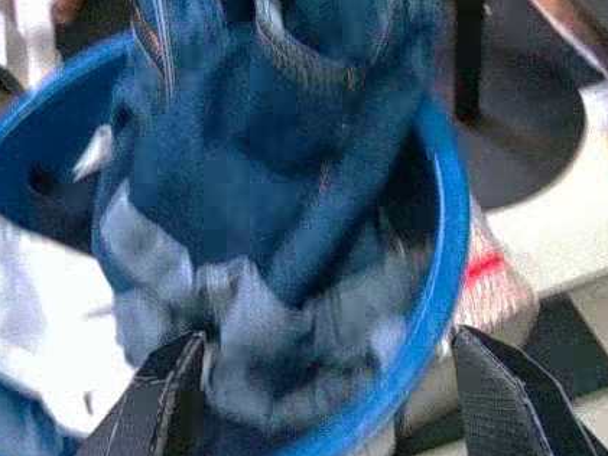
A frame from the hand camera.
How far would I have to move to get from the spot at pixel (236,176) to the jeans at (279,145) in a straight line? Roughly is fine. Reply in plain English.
Measured point to point, the spot at pixel (236,176) and the jeans at (279,145) are 1 inch apart.
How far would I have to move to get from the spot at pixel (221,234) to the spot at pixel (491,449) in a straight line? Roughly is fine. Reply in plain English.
Measured point to point, the spot at pixel (221,234) and the spot at pixel (491,449) are 9 inches apart.
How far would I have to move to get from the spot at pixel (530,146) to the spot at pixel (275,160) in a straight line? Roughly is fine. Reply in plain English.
Measured point to point, the spot at pixel (530,146) and the spot at pixel (275,160) are 26 inches apart.
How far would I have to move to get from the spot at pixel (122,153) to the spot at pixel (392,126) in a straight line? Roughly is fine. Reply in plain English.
Measured point to point, the spot at pixel (122,153) and the spot at pixel (392,126) are 6 inches apart.
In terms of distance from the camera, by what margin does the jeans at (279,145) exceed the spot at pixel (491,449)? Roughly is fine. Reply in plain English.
Depth-wise, the jeans at (279,145) exceeds the spot at pixel (491,449) by 8 inches.
